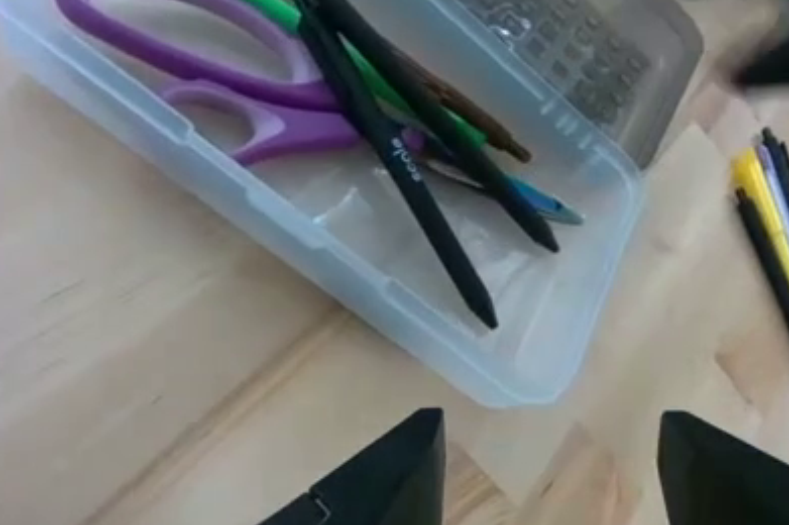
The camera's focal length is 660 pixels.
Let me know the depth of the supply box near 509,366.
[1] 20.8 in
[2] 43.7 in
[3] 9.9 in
[3] 9.9 in

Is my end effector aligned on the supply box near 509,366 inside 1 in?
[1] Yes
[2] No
[2] No

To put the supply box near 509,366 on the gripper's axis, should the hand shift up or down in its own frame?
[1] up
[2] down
[2] down

